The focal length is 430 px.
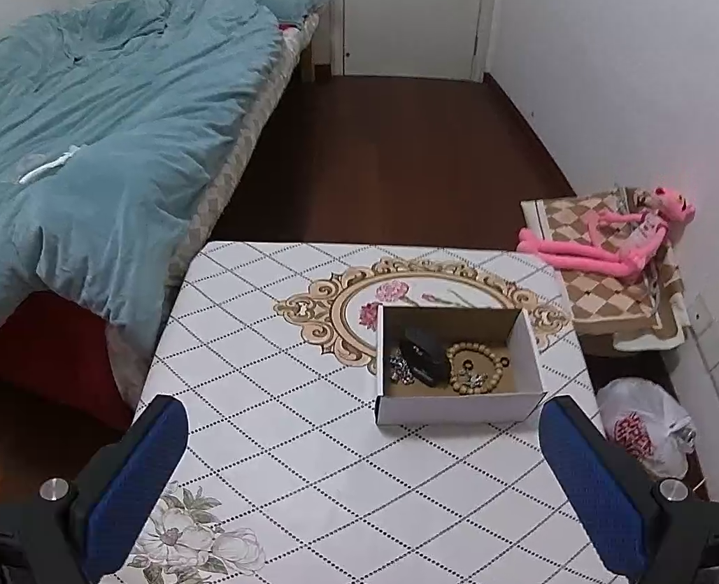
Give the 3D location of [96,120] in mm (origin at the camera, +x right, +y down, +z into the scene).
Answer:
(-582, -372, 765)

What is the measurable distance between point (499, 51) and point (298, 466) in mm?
2426

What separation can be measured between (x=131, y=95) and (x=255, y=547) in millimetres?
942

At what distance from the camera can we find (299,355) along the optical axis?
53.1 cm

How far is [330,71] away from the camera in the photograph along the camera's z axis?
2.32m

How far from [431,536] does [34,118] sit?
4.031 ft

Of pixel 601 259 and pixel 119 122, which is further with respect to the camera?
pixel 601 259

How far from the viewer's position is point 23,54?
3.914 feet

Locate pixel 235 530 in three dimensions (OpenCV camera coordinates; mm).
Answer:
(-126, 246, 379)

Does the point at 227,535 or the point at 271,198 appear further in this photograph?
the point at 271,198

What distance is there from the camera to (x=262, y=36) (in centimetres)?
115.1

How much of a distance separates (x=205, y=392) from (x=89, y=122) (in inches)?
28.05

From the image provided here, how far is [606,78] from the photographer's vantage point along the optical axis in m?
1.11

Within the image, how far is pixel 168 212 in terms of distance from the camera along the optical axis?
595 millimetres

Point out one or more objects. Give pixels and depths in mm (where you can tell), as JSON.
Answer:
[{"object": "wooden bead bracelet", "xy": [480, 368]}, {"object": "black case", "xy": [422, 356], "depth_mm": 485}, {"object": "open cardboard box", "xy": [456, 405], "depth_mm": 430}, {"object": "blue quilt", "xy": [29, 190], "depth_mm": 478}, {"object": "table", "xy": [330, 498], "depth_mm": 411}]

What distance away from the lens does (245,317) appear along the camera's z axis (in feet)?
1.86

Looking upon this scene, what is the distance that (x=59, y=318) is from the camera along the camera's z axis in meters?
0.54
